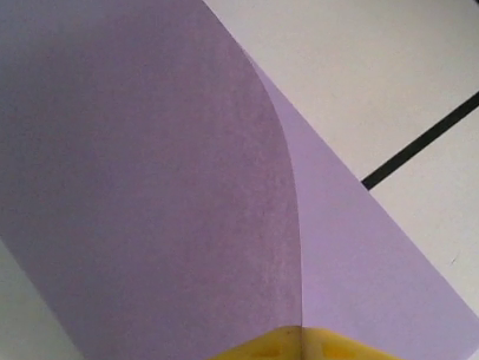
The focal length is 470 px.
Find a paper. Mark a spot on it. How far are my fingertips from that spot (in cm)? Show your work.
Where the fingertips would meet: pixel (297, 352), depth ~ 9.4 cm
Paper: pixel (183, 221), depth ~ 14.7 cm
Forward = object depth - fingertip depth = 14.7 - 9.4 = 5.3 cm
Right of the fingertips ~ -3.5 cm
Down from the fingertips ~ -2.2 cm
Straight-line distance = sqrt(forward**2 + right**2 + down**2) = sqrt(5.3**2 + (-3.5)**2 + (-2.2)**2) = 6.7 cm
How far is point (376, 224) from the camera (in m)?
0.15
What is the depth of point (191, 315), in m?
0.14
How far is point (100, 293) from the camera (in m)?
0.14
